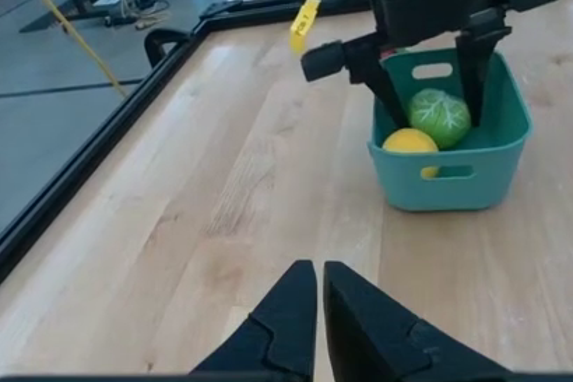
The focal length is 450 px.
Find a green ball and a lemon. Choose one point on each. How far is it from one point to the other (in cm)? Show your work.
Green ball: at (436, 109), depth ≈ 35.2 cm
Lemon: at (408, 140), depth ≈ 34.0 cm
Gap in the image plane ≈ 3.6 cm
Depth gap = 35.2 - 34.0 = 1.2 cm
Distance = √(gap in the image plane² + depth gap²) = √(3.6² + 1.2²) = 3.8 cm
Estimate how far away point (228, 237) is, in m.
0.36
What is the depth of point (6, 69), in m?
3.98
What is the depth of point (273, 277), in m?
0.32
